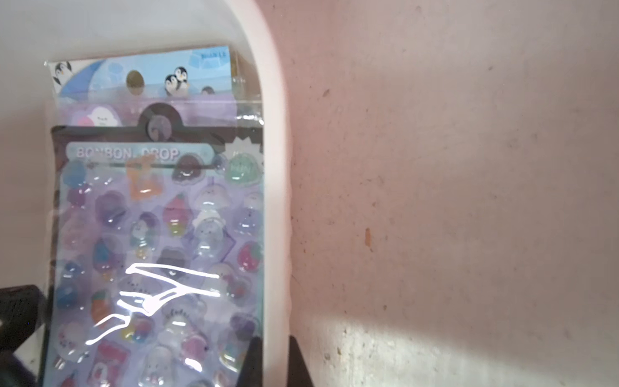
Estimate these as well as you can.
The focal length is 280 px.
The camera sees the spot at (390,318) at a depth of 5in.
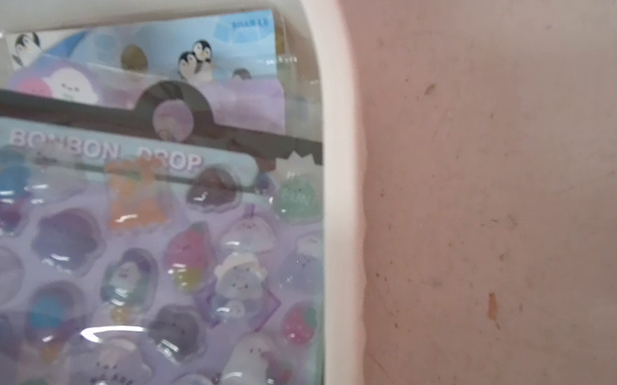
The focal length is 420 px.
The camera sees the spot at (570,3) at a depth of 4in.
